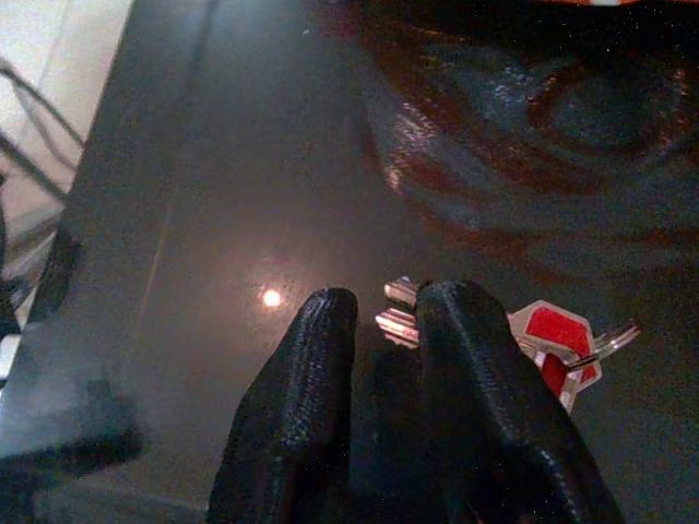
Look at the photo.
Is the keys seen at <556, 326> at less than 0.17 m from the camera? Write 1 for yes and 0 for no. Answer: 1
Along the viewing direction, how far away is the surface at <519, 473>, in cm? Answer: around 5.9 cm
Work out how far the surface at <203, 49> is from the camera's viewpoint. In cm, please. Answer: around 19.4 cm
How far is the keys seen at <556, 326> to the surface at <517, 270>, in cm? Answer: around 3.2 cm
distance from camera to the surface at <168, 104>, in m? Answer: around 0.187 m
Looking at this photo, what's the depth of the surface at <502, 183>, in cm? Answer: around 16.8 cm
